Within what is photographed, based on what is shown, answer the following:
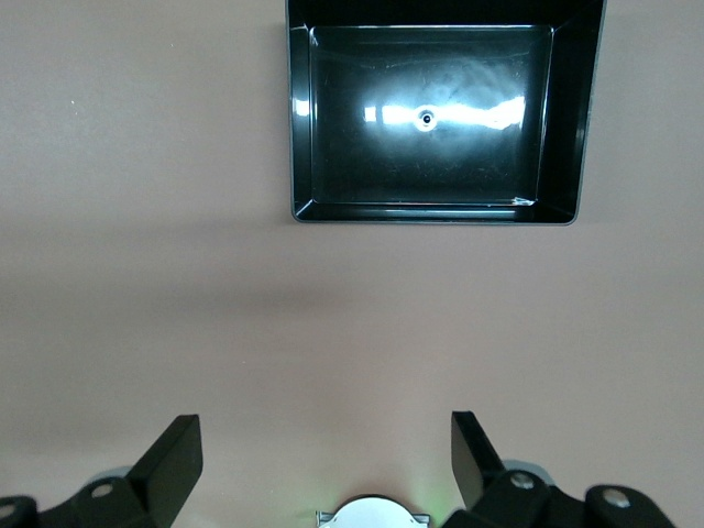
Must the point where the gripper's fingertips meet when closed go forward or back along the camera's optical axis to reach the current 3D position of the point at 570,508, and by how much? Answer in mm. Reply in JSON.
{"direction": "back", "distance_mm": 64}

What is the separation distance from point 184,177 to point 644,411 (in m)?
0.750

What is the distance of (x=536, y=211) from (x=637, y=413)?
361 millimetres

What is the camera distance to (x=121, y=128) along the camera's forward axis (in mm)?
561

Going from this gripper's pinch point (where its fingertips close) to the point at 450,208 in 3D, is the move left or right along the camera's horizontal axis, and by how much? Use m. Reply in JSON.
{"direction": "right", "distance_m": 0.139}

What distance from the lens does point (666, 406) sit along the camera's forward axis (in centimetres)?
63.0

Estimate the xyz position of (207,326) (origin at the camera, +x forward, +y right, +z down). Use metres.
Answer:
(0.631, -0.219, 0.090)

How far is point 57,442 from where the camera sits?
69.6 centimetres

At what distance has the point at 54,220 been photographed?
598 mm

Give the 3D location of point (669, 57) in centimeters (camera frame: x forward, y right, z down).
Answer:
(51.4, 38.3, -25.3)

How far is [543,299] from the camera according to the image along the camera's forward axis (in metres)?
0.597

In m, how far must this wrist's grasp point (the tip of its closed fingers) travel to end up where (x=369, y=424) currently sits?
0.532

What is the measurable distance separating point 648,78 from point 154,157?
640 millimetres

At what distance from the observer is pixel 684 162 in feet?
1.779

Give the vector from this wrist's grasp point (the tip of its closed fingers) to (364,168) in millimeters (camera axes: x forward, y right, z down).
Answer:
(400, 24, -188)

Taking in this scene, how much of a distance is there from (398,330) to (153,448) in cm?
51.1

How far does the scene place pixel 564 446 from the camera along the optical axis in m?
0.655

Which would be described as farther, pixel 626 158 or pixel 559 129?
pixel 626 158

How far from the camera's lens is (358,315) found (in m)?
0.615

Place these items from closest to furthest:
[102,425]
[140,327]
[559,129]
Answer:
[559,129] → [140,327] → [102,425]

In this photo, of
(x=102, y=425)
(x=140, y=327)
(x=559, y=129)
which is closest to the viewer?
(x=559, y=129)

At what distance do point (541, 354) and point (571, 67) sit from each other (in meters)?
0.382

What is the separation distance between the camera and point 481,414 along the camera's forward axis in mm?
647

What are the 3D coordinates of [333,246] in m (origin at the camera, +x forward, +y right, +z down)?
(0.592, -0.029, -0.026)

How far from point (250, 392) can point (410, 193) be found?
0.386m

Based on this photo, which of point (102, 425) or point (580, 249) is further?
point (102, 425)

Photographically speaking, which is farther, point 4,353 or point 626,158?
point 4,353
